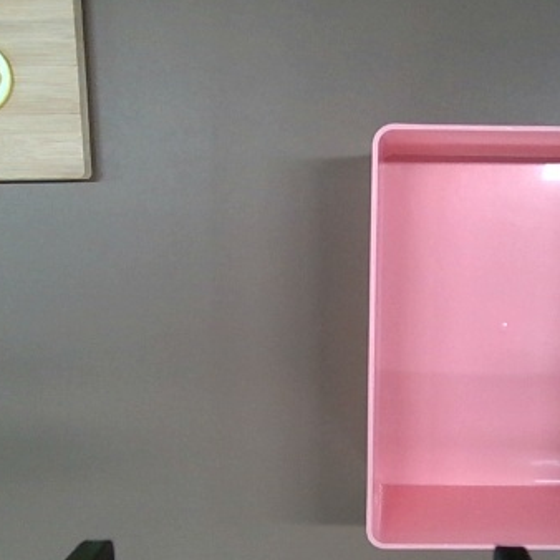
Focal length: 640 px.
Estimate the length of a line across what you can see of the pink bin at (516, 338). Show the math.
Actual size ≈ 32.4 cm
Opposite edges: (534, 546), (541, 127)
Size in pixels = √((541 − 534)² + (546 − 127)²) = 419 px
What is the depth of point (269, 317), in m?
0.574
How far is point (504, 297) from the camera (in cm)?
57.1
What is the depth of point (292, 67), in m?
0.541
